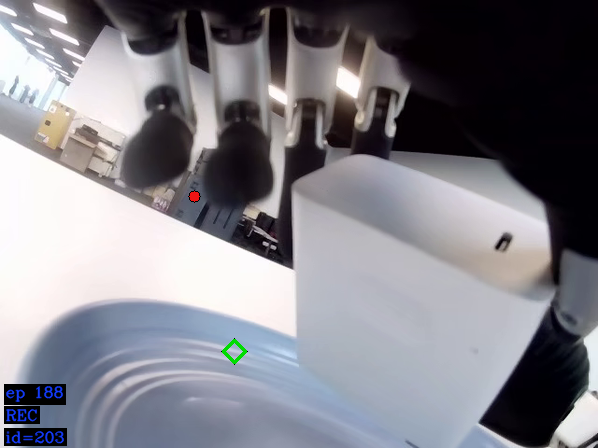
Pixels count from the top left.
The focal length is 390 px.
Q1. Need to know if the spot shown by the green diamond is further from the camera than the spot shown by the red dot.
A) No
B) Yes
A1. A)

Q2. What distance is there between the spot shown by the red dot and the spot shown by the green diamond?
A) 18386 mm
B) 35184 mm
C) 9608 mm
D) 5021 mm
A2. D)

